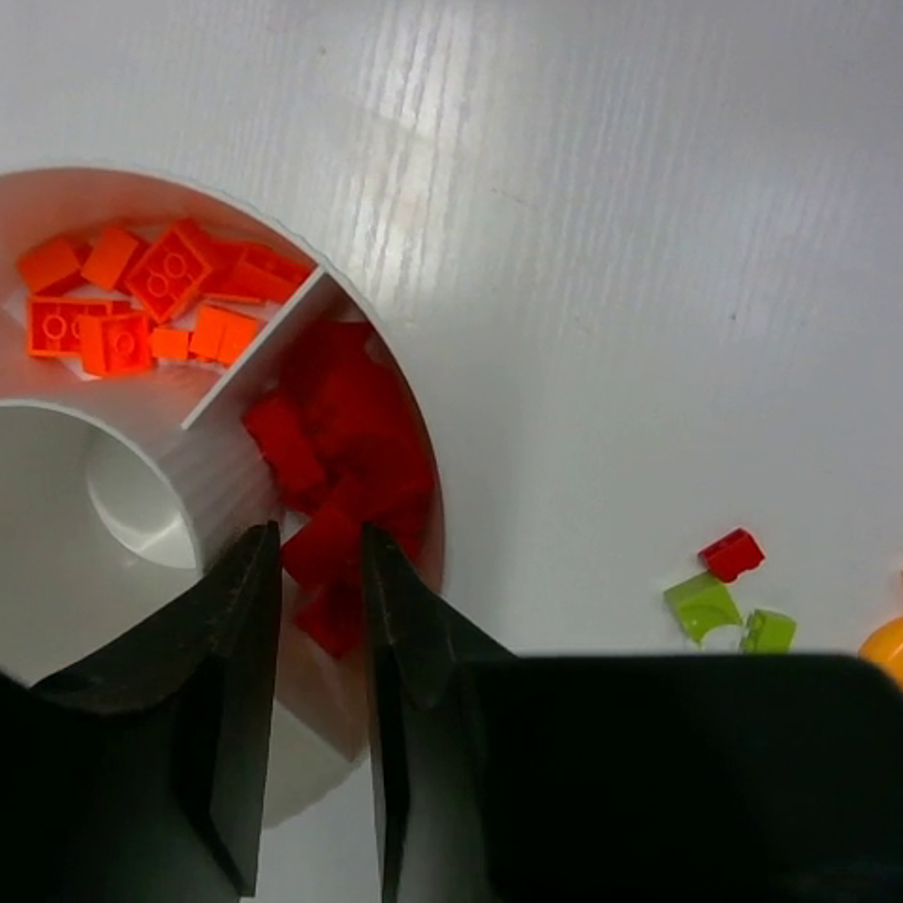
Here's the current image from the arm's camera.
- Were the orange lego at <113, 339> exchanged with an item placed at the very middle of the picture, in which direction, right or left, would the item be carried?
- Left
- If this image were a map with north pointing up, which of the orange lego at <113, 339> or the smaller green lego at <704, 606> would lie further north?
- The orange lego
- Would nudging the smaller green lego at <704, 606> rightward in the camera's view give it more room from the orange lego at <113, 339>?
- Yes
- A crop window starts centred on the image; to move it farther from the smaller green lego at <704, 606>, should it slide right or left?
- Left
